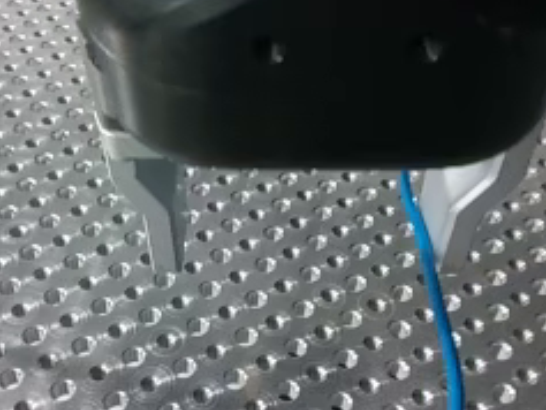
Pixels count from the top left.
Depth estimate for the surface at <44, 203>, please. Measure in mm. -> 326 mm.
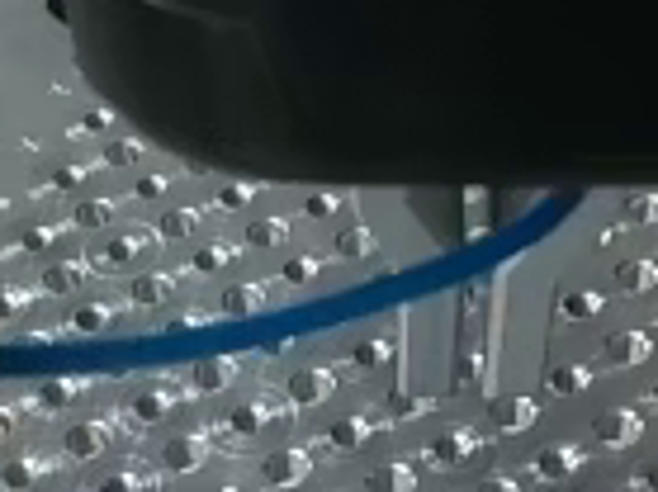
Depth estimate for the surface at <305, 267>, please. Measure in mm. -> 308 mm.
